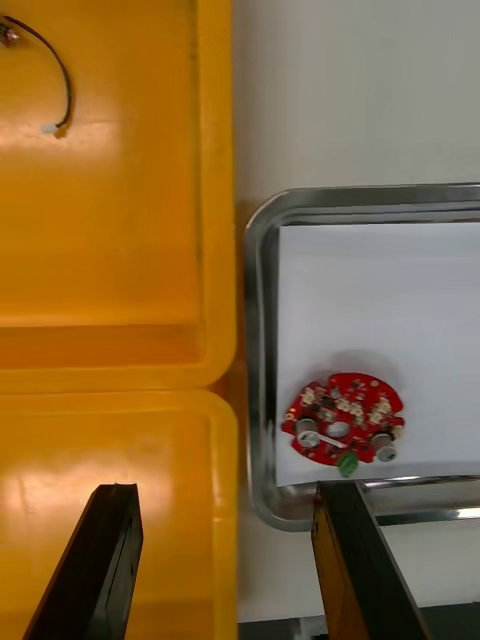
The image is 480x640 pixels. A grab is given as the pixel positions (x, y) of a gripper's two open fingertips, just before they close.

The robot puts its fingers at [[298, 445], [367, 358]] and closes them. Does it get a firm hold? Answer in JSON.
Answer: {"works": true}

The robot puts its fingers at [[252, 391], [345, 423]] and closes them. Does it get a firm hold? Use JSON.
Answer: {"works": false, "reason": "slips"}

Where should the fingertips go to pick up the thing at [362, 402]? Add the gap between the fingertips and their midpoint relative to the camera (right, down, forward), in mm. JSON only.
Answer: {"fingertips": [[292, 439], [378, 362]], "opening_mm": 90, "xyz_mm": [80, 71, 303]}

